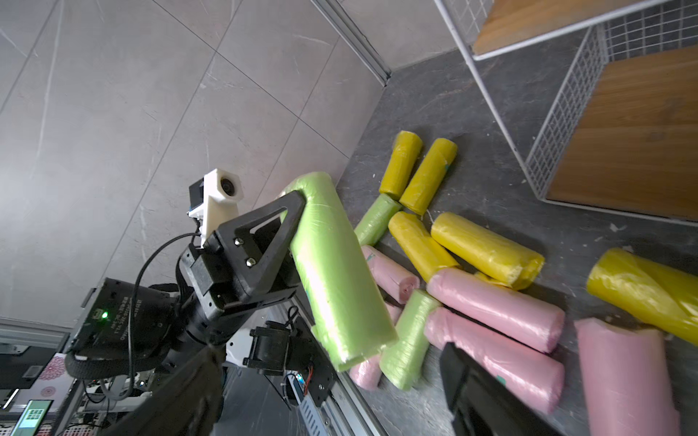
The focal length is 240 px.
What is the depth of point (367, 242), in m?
0.518
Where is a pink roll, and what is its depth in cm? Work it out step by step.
Location: (527, 318)
Edge pixels: (487, 324), (504, 288)
Apparent size = √((504 - 487)² + (324 - 288)²) = 40 px
Physical size ≈ 4.6 cm
Distance from the camera = focal length × physical size / apparent size = 240 × 4.6 / 40 = 27.6 cm
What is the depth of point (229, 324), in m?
0.209
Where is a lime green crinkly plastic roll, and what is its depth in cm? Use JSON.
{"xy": [354, 330], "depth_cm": 14.4}
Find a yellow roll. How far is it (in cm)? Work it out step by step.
Location: (422, 186)
Edge pixels: (418, 168), (441, 181)
Apparent size = √((441 - 418)² + (181 - 168)²) = 26 px
Physical size ≈ 4.7 cm
Distance from the camera = focal length × physical size / apparent size = 240 × 4.7 / 26 = 43.4 cm
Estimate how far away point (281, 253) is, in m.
0.192
